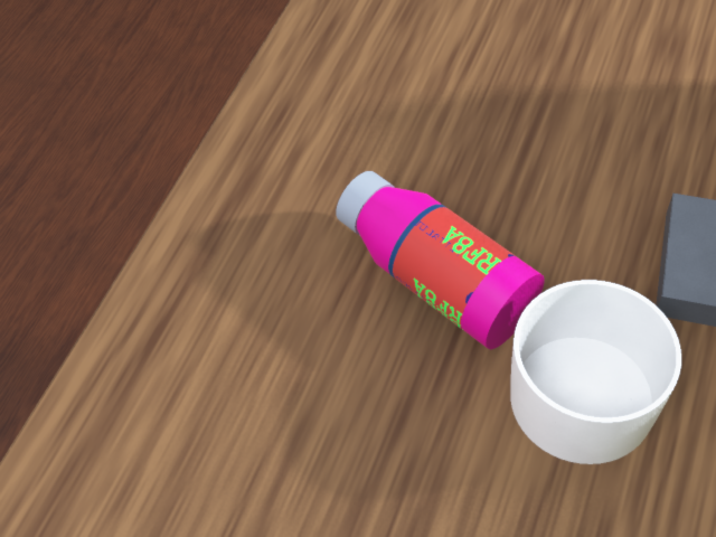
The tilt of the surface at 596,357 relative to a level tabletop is 0 deg.
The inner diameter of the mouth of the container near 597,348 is 7 cm.
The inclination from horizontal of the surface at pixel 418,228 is 16 deg.
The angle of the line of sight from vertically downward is 35 deg.
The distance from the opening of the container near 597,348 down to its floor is 4 cm.
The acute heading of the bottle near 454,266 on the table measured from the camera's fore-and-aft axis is 43 deg.
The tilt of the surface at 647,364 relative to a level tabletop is 86 deg.
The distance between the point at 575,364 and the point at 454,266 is 7 cm.
